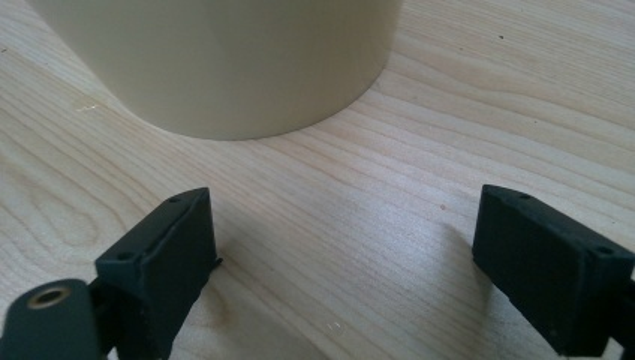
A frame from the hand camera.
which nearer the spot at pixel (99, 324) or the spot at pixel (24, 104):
The spot at pixel (99, 324)
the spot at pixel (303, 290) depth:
9.6 centimeters
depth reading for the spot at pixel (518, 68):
14.0 centimeters
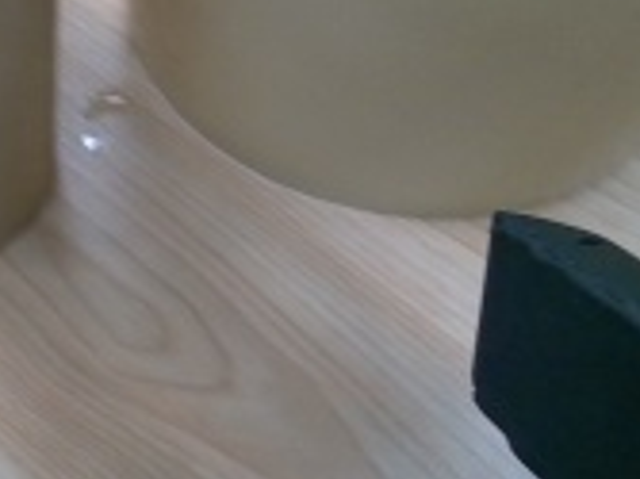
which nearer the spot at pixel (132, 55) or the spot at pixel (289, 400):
The spot at pixel (289, 400)
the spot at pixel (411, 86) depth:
14.9 centimeters
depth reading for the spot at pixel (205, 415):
15.3 centimeters
